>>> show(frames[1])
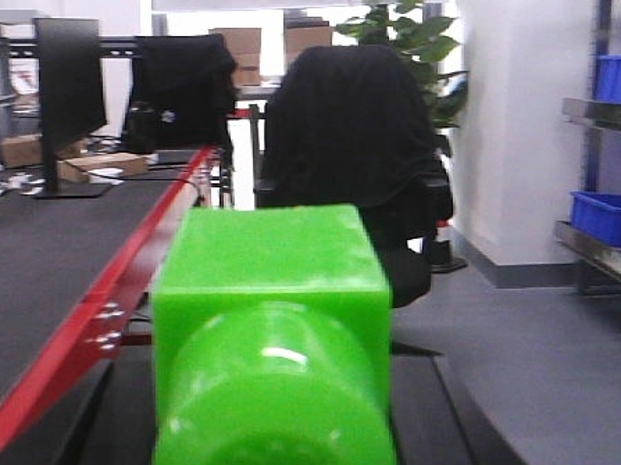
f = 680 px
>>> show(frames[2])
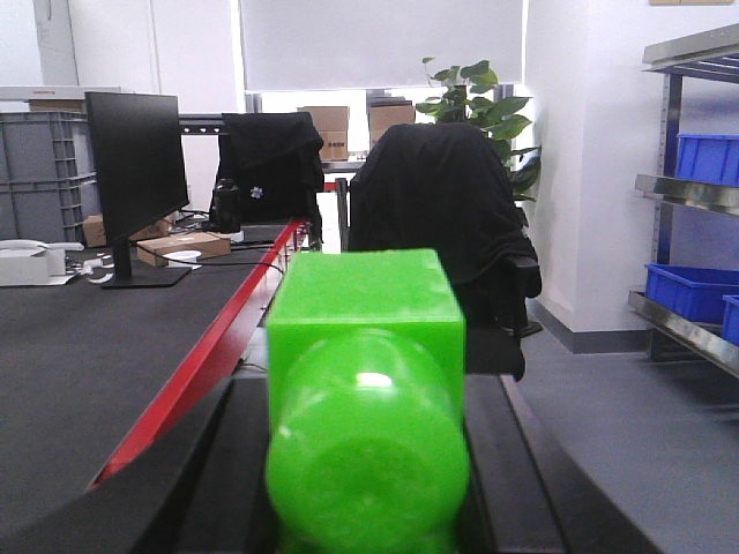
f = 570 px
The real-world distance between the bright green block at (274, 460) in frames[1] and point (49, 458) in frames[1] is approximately 1.2 in.
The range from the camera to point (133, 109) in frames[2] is 53.4 in.
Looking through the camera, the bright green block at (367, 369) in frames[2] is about 3.1 in away.
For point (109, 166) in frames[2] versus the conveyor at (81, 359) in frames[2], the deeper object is point (109, 166) in frames[2].
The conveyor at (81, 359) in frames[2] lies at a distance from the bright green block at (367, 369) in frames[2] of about 40.1 in.
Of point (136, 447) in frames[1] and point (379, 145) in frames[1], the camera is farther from point (379, 145) in frames[1].
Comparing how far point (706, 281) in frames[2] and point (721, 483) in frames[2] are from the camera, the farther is point (706, 281) in frames[2].
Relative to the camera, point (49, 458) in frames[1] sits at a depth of 3.4 in.
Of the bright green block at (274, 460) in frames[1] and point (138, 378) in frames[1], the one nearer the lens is the bright green block at (274, 460) in frames[1].
